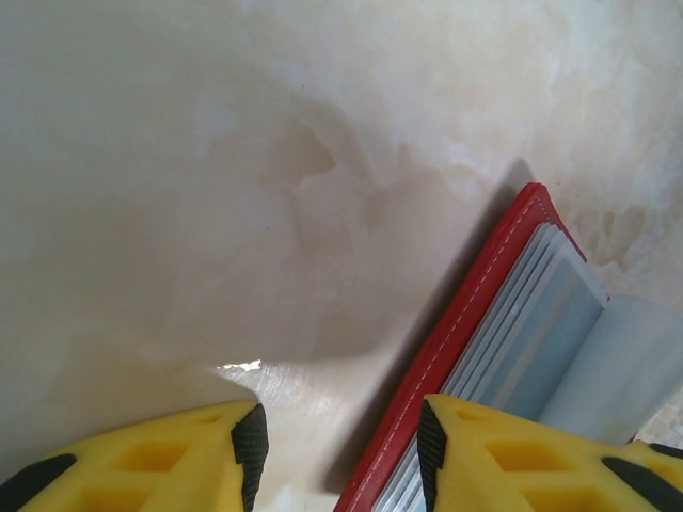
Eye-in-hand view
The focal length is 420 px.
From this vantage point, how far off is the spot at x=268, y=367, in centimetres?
8.8 cm, roughly.
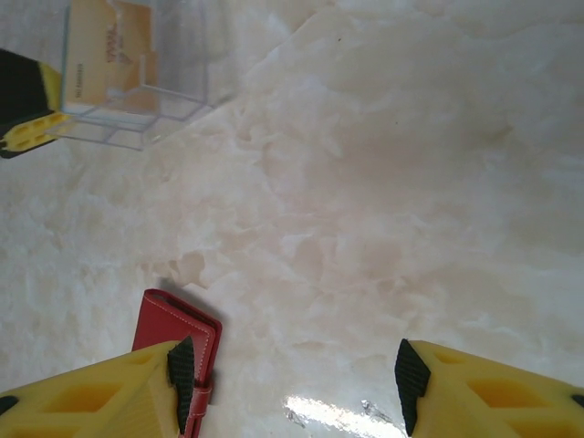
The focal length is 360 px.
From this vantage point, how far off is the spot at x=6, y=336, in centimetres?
43.9 cm, roughly.
